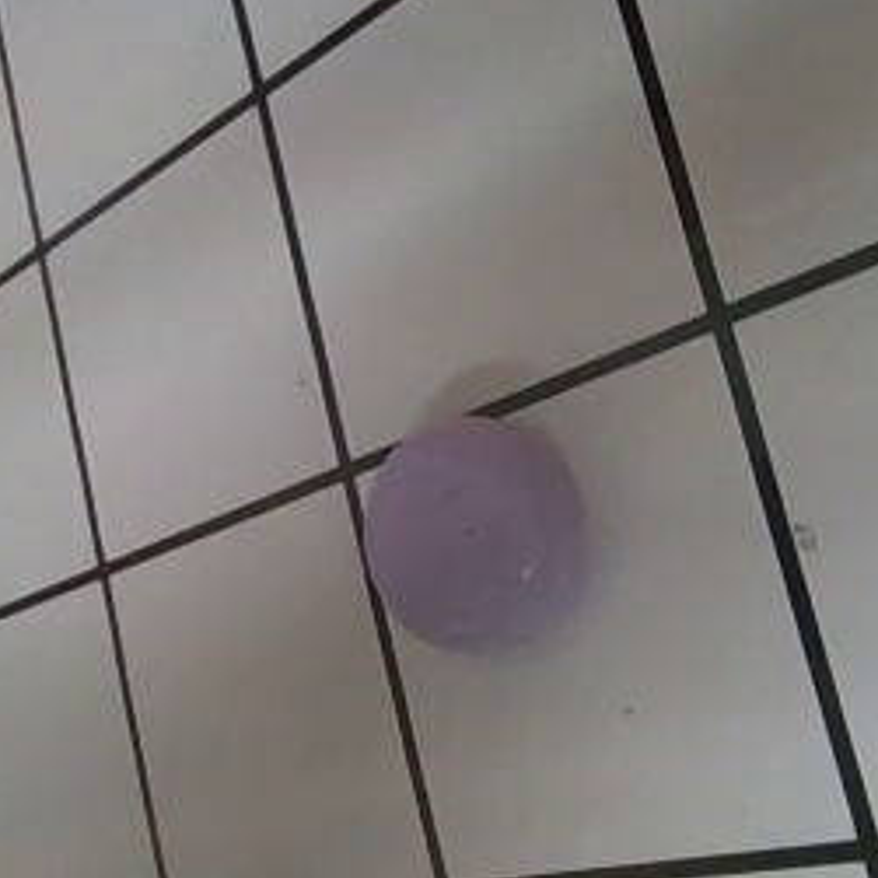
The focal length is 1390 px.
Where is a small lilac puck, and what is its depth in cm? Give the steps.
Position in the image: (473, 526)
Edge pixels: (475, 418), (475, 648)
Size in the image = 648 - 418 = 230 px
Real size ≈ 4.8 cm
Depth = focal length · real size / size in the image = 1390 · 4.8 / 230 = 29.0 cm
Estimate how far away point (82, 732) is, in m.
0.412
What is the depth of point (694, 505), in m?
0.266
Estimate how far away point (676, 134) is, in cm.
26.7
